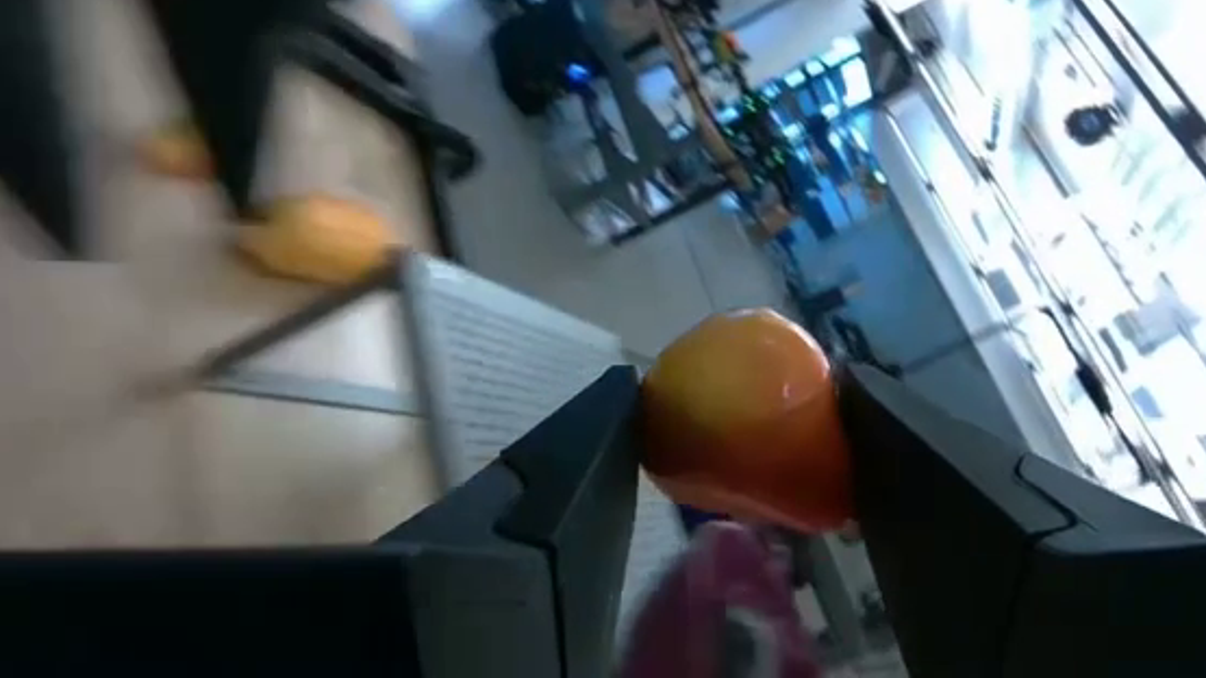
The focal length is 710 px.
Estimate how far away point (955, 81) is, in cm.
430.8
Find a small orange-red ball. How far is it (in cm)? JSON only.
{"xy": [739, 413], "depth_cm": 9.5}
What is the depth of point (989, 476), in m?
0.07
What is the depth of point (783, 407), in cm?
9.6
